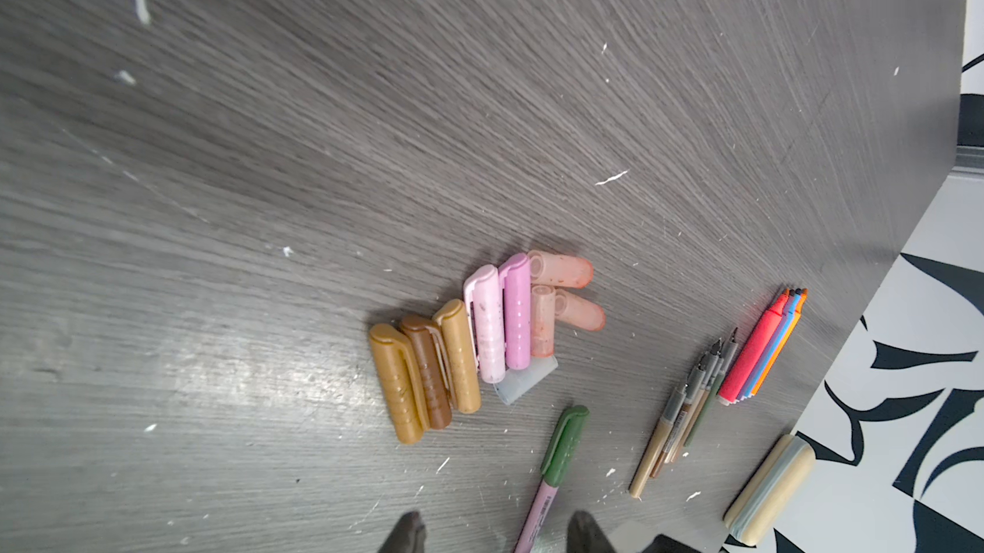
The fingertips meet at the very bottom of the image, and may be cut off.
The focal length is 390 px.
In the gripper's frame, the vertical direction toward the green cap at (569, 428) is down.
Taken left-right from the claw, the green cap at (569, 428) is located 0.05 m right.
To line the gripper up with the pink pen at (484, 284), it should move 0.00 m left and 0.02 m up.
